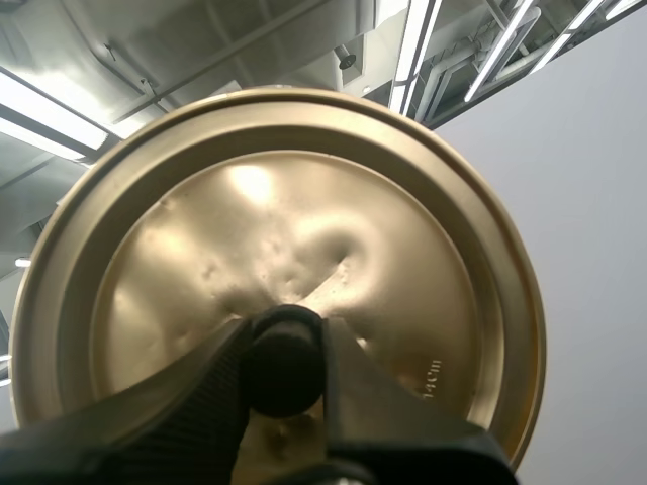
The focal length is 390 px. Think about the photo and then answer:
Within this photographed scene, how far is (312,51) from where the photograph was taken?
231.3 centimetres

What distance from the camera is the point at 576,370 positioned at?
1.616 feet

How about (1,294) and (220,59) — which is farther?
(1,294)

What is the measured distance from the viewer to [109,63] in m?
1.921

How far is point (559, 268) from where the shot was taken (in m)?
0.515

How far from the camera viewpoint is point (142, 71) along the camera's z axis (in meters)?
2.021

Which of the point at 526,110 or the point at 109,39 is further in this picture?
the point at 109,39

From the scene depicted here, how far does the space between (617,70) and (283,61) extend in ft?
6.794

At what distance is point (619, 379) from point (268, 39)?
87.01 inches

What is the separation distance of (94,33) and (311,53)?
1.125 meters

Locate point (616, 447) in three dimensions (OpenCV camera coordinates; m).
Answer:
(0.342, 0.249, 0.466)

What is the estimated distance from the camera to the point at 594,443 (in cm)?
47.5

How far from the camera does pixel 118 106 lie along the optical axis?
7.039ft

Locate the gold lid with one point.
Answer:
(304, 223)

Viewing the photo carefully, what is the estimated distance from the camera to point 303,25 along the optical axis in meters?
2.142

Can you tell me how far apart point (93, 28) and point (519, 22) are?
274.9 cm

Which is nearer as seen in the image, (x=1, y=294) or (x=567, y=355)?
(x=567, y=355)

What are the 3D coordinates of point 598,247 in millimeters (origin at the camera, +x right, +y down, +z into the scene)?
(346, 10, 502)
